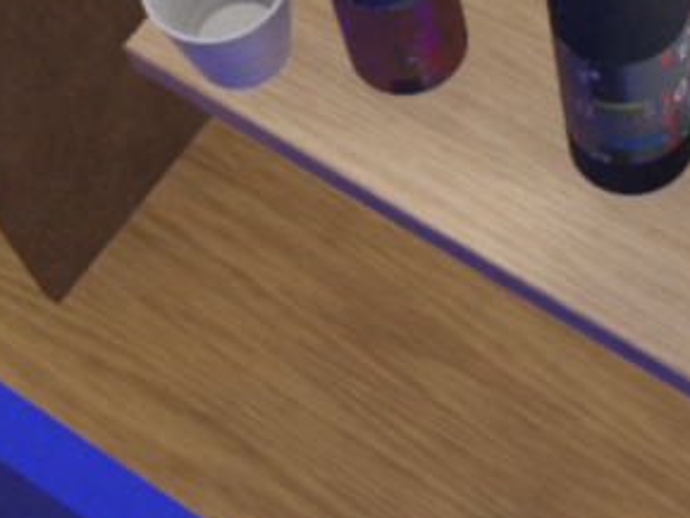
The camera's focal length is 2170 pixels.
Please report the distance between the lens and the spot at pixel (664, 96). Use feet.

3.8 feet

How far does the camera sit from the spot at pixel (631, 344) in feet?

4.0 feet

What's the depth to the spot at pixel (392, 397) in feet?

6.8 feet

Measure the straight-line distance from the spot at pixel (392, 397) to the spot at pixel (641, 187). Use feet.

2.8 feet

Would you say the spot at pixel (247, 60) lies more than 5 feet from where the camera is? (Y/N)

N

